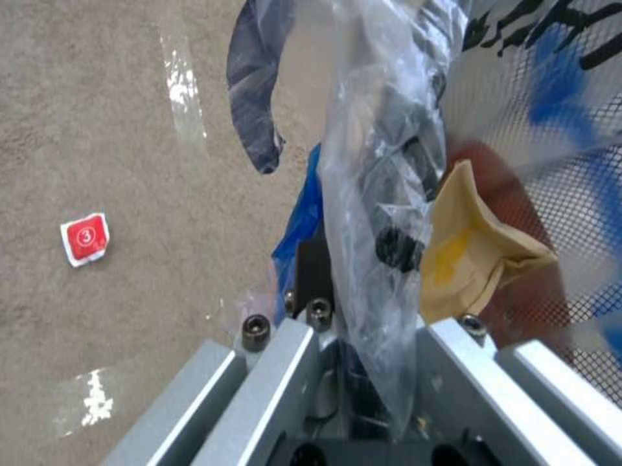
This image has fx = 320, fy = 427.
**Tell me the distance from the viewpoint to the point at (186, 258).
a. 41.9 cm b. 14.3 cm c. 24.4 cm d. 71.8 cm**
a

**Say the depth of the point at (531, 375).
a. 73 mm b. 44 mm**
a

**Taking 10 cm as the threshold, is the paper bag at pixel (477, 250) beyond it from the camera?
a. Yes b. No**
a

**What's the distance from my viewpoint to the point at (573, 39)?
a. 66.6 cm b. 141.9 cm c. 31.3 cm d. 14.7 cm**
d

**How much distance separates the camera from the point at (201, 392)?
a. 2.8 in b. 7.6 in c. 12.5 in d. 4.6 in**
a

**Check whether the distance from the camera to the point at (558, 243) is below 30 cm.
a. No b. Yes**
b

